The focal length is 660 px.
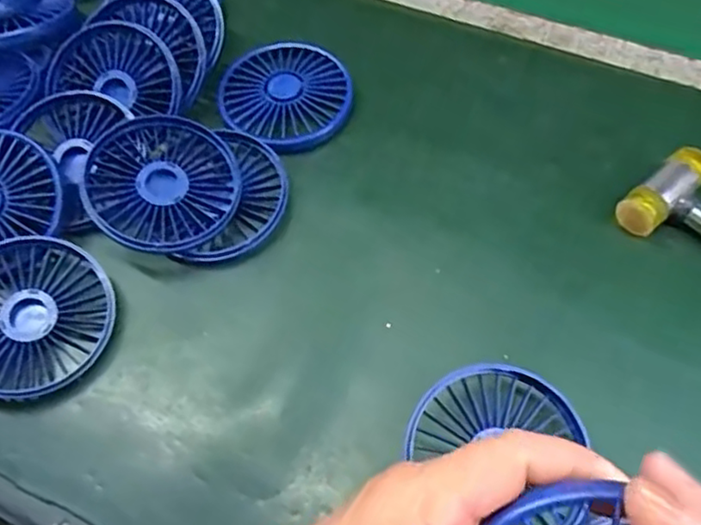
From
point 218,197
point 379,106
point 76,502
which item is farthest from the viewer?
point 379,106

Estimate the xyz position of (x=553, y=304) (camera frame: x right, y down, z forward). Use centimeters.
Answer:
(11.3, 2.3, 37.0)

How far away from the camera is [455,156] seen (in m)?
0.418

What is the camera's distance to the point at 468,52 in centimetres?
46.3

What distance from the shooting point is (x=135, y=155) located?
0.401 metres

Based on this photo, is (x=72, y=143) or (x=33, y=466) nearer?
(x=33, y=466)

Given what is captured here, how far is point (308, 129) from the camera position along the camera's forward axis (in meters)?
0.418

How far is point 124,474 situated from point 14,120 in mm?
231

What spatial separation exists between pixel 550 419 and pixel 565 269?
94mm

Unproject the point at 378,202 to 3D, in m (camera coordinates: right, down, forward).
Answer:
(0.017, -0.036, 0.396)

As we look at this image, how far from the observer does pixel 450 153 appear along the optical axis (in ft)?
1.374

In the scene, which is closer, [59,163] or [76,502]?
[76,502]

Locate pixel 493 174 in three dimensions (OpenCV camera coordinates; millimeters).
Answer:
(88, -55, 410)

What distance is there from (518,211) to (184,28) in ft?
0.809

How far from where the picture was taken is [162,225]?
0.381 m

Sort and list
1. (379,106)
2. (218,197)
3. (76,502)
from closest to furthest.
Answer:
(76,502) → (218,197) → (379,106)

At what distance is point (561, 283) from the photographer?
376 millimetres

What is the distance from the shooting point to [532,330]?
363mm

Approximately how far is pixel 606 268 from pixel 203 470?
0.809 ft

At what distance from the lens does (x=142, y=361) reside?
1.188 feet

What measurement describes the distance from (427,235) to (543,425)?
124 millimetres

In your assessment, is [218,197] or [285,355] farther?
[218,197]

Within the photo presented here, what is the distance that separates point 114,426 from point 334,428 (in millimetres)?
113
